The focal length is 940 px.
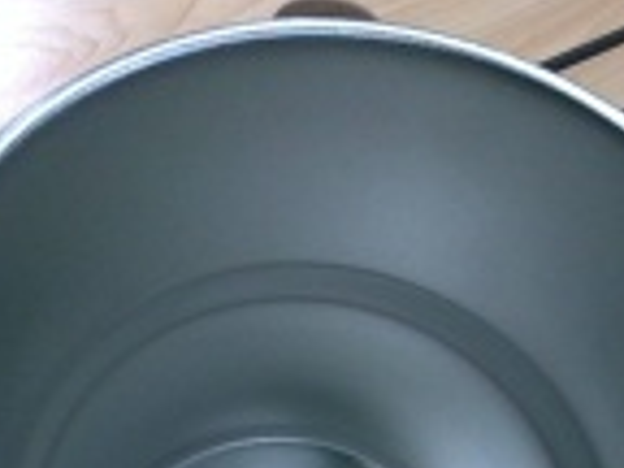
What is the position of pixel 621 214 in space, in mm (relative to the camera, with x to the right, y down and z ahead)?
(31, -2, 97)

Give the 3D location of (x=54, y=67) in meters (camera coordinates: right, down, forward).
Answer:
(-0.102, -0.065, 0.379)

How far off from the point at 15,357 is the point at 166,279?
20 millimetres

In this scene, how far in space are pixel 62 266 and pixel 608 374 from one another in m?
0.058

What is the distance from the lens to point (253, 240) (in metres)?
0.106

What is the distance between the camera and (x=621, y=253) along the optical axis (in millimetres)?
98

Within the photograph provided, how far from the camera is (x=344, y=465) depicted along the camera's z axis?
124 millimetres

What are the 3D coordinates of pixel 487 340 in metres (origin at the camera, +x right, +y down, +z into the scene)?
(0.020, 0.013, 0.110)

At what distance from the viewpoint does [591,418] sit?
0.334 feet

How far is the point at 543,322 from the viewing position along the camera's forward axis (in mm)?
104

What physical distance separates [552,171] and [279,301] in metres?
0.035

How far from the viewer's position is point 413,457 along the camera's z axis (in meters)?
0.120

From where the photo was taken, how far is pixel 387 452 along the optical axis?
0.122 meters

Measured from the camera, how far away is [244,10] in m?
0.418

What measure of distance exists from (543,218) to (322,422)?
0.041 m

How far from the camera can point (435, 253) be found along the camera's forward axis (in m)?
0.107
